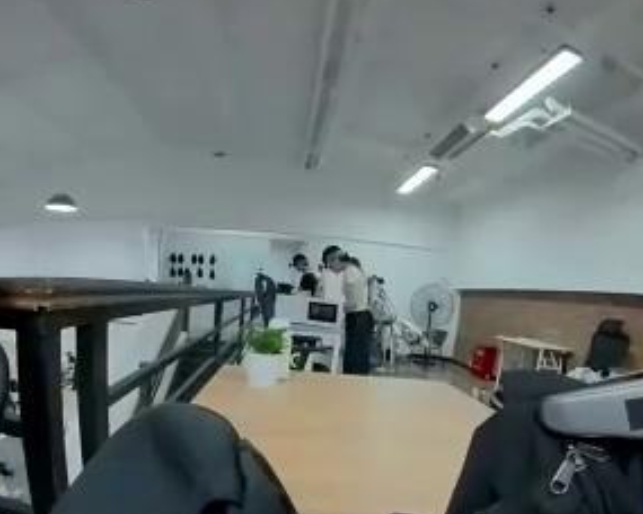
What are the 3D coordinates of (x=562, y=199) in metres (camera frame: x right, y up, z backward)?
(3.143, 0.883, -4.234)

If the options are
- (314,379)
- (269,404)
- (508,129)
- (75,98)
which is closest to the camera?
(269,404)

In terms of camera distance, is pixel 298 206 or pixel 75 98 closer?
pixel 75 98

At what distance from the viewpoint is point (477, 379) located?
5.054 metres

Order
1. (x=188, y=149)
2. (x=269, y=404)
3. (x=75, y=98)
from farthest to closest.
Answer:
(x=188, y=149)
(x=75, y=98)
(x=269, y=404)

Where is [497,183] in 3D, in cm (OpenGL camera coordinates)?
(292.6, 130.7, -568.4)

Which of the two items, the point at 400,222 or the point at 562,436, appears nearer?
the point at 562,436

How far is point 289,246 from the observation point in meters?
6.155

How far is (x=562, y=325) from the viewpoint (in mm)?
3956

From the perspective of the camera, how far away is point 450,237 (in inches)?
253.54

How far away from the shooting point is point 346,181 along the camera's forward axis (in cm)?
627.9

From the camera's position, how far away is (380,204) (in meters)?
6.325

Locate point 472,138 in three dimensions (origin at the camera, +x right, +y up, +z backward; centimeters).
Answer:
(163.5, 132.5, -372.3)

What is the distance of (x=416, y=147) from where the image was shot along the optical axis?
5.441m

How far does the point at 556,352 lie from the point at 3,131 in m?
8.313

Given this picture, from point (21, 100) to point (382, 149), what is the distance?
5329 millimetres

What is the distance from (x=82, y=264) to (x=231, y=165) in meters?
3.156

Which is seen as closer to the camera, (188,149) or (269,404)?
(269,404)

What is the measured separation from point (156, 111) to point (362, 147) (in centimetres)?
316.6

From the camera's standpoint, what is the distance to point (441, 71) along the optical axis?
3656 mm

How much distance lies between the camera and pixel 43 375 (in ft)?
1.239

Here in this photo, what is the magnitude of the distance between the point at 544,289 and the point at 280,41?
4.374m

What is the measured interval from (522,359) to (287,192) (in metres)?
4.493
